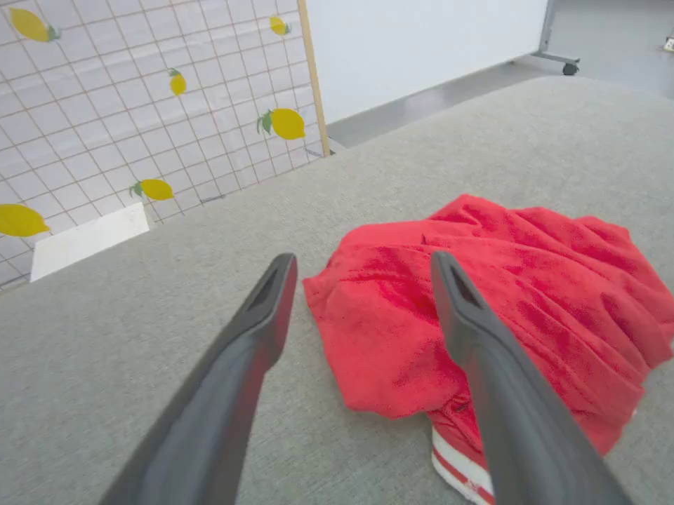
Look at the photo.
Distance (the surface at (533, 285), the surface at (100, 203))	32.9 in.
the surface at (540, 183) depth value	11.7 in.
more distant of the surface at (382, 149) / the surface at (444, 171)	The surface at (382, 149).
